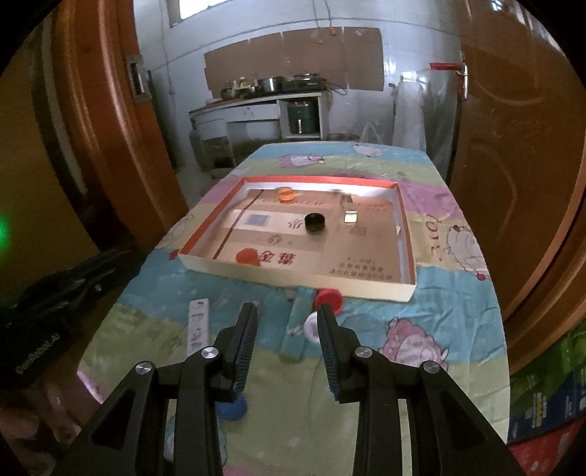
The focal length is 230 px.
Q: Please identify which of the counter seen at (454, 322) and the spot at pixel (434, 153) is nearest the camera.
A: The counter seen at (454, 322)
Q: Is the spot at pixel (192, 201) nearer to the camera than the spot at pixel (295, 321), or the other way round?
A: The spot at pixel (295, 321)
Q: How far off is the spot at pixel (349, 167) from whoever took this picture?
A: 19.3 inches
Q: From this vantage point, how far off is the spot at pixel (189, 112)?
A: 66.0 inches
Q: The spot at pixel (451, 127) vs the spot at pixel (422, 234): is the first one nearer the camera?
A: No
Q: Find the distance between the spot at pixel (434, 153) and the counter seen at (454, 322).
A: 62.3 inches
